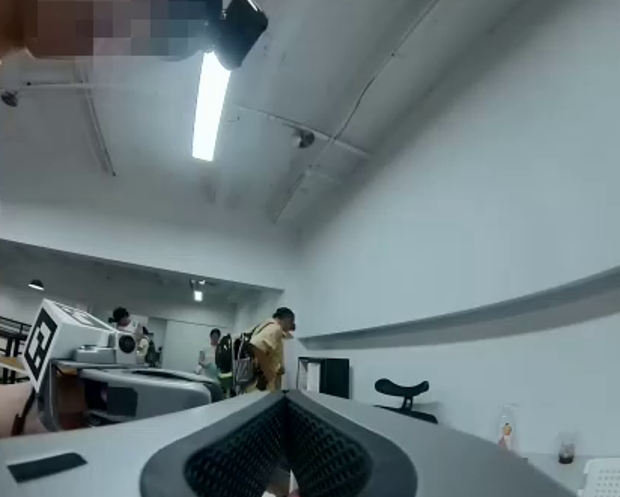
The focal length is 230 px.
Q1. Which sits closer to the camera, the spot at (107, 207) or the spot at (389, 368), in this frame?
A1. The spot at (389, 368).

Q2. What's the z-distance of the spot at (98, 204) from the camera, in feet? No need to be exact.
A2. 7 feet.

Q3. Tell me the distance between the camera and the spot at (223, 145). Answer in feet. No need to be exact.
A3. 7 feet.

